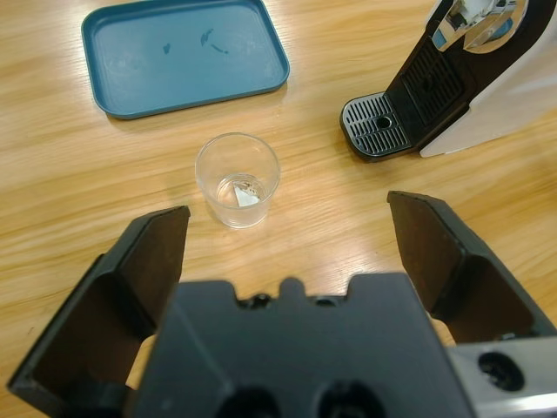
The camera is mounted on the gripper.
(1) quick check: the tray located at <184, 52> or the machine located at <470, 77> closer to cam?
Solution: the machine
(2) At what distance from the camera does the point at <410, 247> appear?
Solution: 4.0 in
(3) Distance of the desk located at <78, 173> from camera < 30 in? Reply YES or NO.
Solution: YES
(4) depth from camera for the point at <445, 81>
Solution: 9.9 in
(5) How far is the point at <162, 192> from me, looking through this camera?
Solution: 11.4 in
(6) Camera-to-point at <449, 48> range?
Solution: 9.2 in
(7) Determine whether the point at <125, 64> is positioned at a distance of less than 7 in from the camera. Reply YES or NO.
Solution: NO
(8) Along the viewing direction, how far away is the point at <158, 398>?
Solution: 1.6 in
